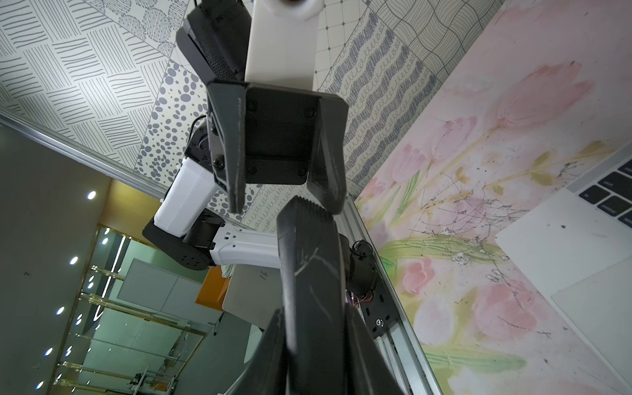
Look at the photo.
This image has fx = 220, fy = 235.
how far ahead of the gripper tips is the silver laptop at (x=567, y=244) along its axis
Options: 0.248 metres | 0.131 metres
0.131 metres
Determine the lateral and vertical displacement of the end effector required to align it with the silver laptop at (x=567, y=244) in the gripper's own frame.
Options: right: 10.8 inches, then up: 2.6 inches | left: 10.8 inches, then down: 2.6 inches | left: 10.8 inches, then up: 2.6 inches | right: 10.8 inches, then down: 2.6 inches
right: 10.8 inches, then down: 2.6 inches
